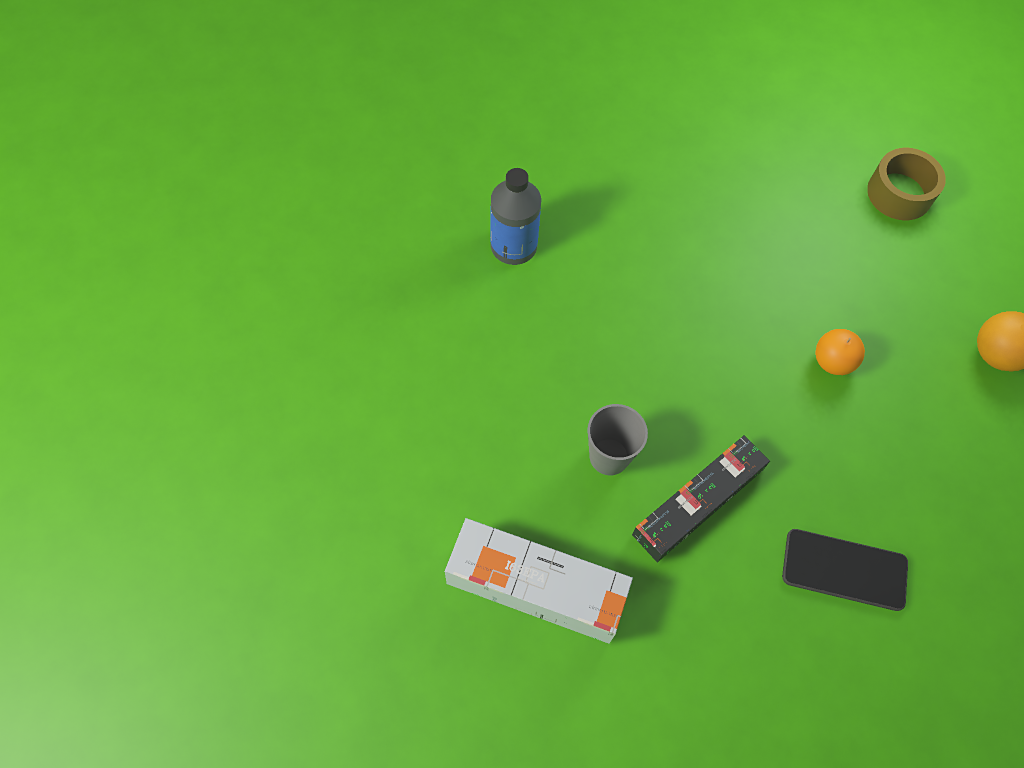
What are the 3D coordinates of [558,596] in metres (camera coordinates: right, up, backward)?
(0.054, -0.247, -1.098)

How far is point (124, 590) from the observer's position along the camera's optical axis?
1153mm

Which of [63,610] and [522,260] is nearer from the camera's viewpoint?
[63,610]

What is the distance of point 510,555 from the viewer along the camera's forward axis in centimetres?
111.7

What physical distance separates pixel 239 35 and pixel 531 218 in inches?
25.29

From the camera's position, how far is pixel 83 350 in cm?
129.1

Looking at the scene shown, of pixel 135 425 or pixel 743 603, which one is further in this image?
pixel 135 425

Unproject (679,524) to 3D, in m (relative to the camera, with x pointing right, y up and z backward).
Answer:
(0.207, -0.174, -1.168)

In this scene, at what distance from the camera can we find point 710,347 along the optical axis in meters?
1.316

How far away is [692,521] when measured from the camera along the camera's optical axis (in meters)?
1.170

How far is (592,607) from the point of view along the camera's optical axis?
3.587 ft

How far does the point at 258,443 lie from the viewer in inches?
48.79

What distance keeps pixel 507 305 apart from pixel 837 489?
0.509 metres

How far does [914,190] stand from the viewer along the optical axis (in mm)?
1440

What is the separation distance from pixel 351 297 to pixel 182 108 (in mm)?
443

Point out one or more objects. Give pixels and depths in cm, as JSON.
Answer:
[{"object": "bottle", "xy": [515, 218], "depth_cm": 126.4}, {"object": "phone", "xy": [845, 569], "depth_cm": 117.8}]

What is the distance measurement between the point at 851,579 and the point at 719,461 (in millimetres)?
216

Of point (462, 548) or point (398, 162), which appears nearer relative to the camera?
point (462, 548)
